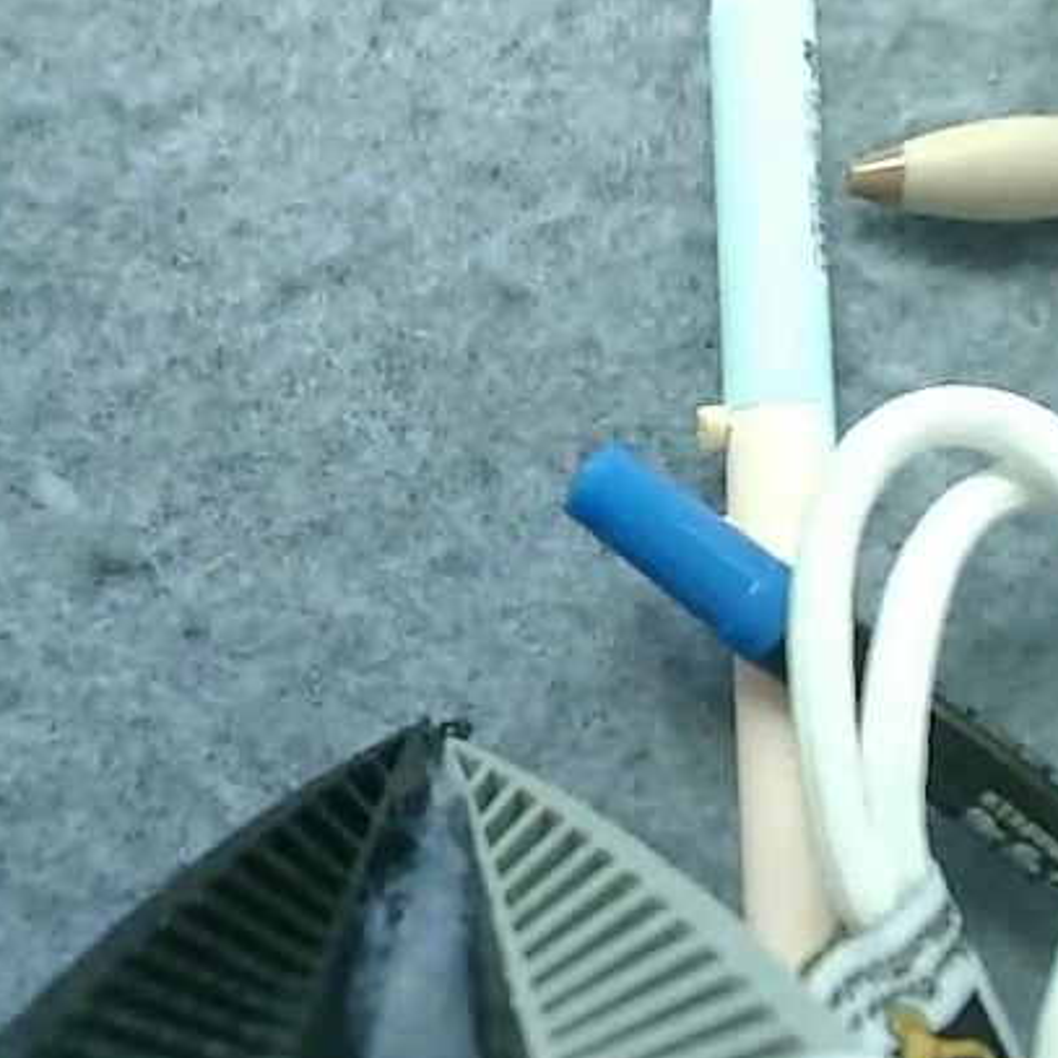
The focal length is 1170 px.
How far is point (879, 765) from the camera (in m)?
0.112
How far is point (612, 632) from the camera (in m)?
0.138
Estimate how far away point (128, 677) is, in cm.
14.7
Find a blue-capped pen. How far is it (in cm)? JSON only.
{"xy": [679, 552], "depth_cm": 11.9}
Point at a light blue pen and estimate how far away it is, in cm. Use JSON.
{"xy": [768, 191], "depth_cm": 13.0}
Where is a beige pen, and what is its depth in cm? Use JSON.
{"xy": [1002, 167], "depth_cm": 13.2}
